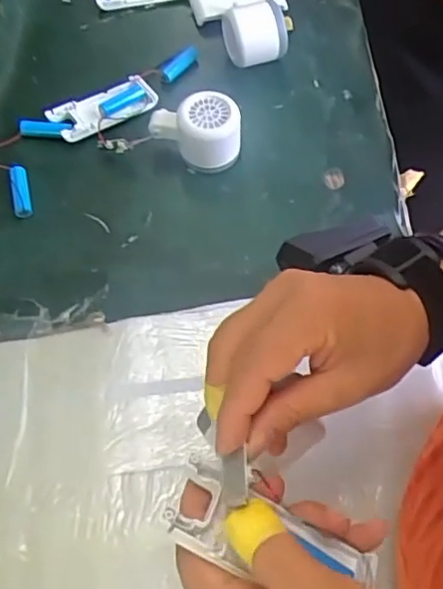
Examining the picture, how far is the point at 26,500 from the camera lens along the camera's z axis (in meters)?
0.43

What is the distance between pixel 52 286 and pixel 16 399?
10.5 cm

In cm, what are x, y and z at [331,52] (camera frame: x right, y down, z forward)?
(11.9, -26.3, 64.4)

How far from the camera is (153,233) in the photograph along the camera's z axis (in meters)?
0.55

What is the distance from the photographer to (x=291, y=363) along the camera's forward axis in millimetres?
265

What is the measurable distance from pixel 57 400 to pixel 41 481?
0.06 meters

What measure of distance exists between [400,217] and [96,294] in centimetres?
28.5

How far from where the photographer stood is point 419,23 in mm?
788

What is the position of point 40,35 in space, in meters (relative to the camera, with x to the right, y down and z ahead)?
(-0.190, -0.273, 0.643)

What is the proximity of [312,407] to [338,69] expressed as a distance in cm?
46.2

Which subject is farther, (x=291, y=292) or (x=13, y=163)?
(x=13, y=163)

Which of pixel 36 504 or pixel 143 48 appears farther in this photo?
pixel 143 48

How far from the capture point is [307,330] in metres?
0.27

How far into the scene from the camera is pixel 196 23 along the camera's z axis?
67.4 cm

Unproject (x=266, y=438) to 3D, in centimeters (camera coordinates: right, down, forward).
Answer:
(2.1, 6.6, 27.9)

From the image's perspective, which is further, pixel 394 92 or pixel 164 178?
pixel 394 92

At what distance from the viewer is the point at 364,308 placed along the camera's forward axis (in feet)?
0.92

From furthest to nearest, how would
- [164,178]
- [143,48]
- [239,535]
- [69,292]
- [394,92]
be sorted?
[394,92], [143,48], [164,178], [69,292], [239,535]

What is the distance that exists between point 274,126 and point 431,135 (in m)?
0.38

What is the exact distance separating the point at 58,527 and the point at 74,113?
37.4 centimetres

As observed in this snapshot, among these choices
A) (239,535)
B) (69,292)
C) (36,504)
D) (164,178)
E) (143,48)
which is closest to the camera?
(239,535)

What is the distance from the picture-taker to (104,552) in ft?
1.38

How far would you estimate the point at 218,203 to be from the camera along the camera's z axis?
562 millimetres
